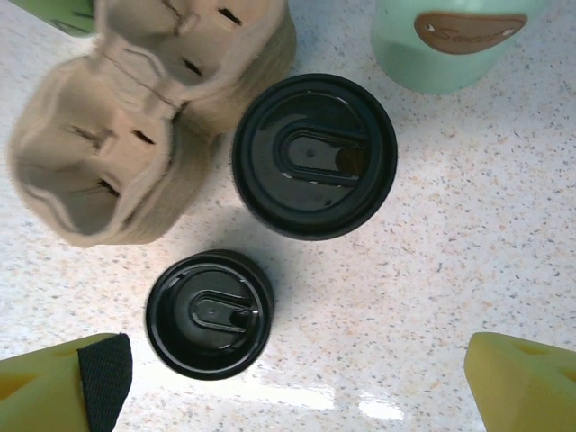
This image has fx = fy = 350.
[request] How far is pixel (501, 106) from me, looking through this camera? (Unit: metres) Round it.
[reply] ~0.28 m
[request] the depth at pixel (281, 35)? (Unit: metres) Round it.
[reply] ~0.22 m
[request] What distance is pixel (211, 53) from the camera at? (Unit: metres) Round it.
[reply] ~0.25 m
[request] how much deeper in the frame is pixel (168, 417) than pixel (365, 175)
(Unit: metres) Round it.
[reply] ~0.14 m
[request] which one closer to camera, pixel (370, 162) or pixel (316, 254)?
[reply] pixel (370, 162)
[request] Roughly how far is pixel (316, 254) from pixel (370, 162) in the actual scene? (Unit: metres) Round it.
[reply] ~0.14 m
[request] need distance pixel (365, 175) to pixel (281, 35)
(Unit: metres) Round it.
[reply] ~0.11 m
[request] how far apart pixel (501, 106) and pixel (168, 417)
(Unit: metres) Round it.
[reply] ~0.38 m
